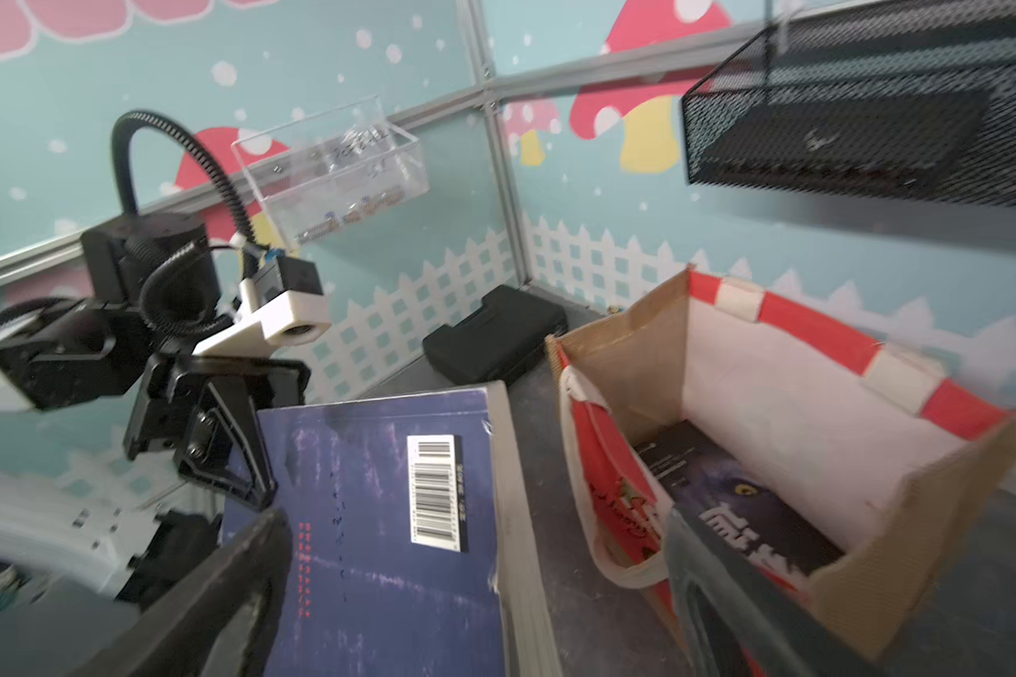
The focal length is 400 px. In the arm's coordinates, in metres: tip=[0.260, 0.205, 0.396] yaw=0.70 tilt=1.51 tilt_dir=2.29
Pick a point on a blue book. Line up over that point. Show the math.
Blue book: at (415, 590)
Going straight down, the gripper lands at: (521, 650)
Error right in the image ≈ -0.041 m
Error up in the image ≈ 0.024 m
Image right, in the arm's axes = (cos(yaw), sin(yaw)) = (cos(0.70), sin(0.70)) = (0.765, 0.644)
Image up, in the arm's axes = (-sin(yaw), cos(yaw)) = (-0.644, 0.765)
Move = error right * image right + error up * image up = -0.041 * (0.765, 0.644) + 0.024 * (-0.644, 0.765) = (-0.047, -0.008) m
New position = tip + move = (0.260, 0.205) + (-0.047, -0.008) = (0.213, 0.197) m
Length of the move = sqrt((-0.047)^2 + (-0.008)^2) = 0.048 m
Lined up before the move (within 0.02 m)? 0.048 >= 0.02, so no
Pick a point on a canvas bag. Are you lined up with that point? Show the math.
Canvas bag: at (843, 415)
Going straight down, the gripper lands at: (521, 650)
Error right in the image ≈ 0.257 m
Error up in the image ≈ 0.187 m
Image right, in the arm's axes = (cos(yaw), sin(yaw)) = (cos(0.70), sin(0.70)) = (0.765, 0.644)
Image up, in the arm's axes = (-sin(yaw), cos(yaw)) = (-0.644, 0.765)
Move = error right * image right + error up * image up = 0.257 * (0.765, 0.644) + 0.187 * (-0.644, 0.765) = (0.076, 0.309) m
New position = tip + move = (0.260, 0.205) + (0.076, 0.309) = (0.336, 0.514) m
Length of the move = sqrt(0.076^2 + 0.309^2) = 0.318 m
Lined up (within 0.02 m)? 0.318 >= 0.02, so no
